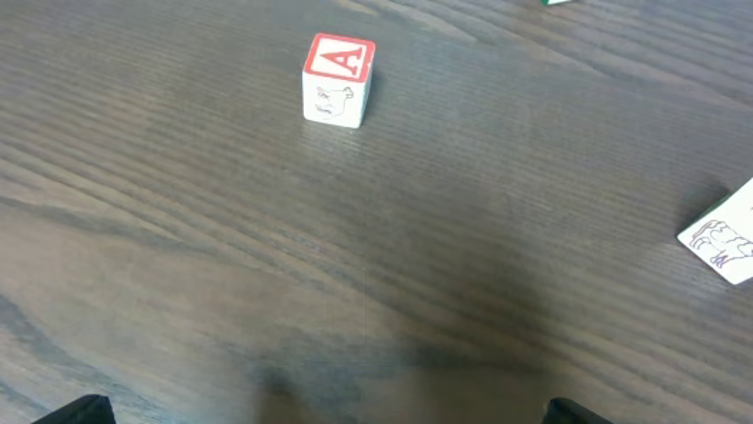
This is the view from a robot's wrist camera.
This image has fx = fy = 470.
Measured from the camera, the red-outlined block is 0.220 m away.
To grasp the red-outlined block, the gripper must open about 0.030 m.
